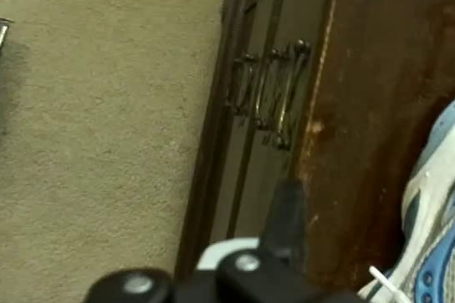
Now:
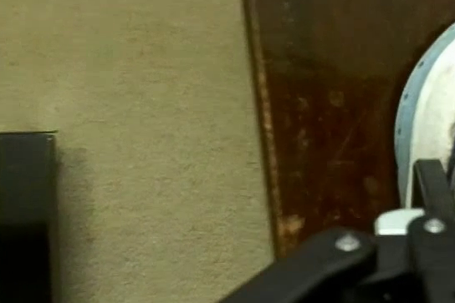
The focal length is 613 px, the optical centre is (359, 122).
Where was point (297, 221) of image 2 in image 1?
[319, 126]
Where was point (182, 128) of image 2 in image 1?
[128, 58]
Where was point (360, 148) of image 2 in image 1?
[373, 94]
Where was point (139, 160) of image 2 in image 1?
[77, 74]
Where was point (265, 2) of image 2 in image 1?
out of view
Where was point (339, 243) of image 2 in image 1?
on the gripper
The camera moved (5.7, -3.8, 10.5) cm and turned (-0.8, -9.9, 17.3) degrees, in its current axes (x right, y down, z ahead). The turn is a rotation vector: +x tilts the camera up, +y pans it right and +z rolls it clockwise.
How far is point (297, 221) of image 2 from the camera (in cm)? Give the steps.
Same point in image 1: (319, 126)
Lens distortion: small
Corrected for the turn = (319, 126) rotated by (0.8, 9.9, -17.3) degrees = (425, 113)
Parallax in x = 425 - 297 = 128 px
Pixels from centre = 425 - 359 = 66 px
Depth = (focal length · move right - pixels from centre · move ahead) / parallax = (613 · 5.7 - 66 · 10.5) / 128 = (3494.1 - 693) / 128 = 2801.1 / 128 = 21.9 cm
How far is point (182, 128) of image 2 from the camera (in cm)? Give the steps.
Same point in image 1: (128, 58)
Lens distortion: small
Corrected for the turn = (128, 58) rotated by (0.8, 9.9, -17.3) degrees = (232, 106)
Parallax in x = 232 - 182 = 50 px
Pixels from centre = 232 - 359 = -127 px
Depth = (focal length · move right - pixels from centre · move ahead) / parallax = (613 · 5.7 - (-127) · 10.5) / 50 = (3494.1 - (-1333.5)) / 50 = 4827.6 / 50 = 96.6 cm
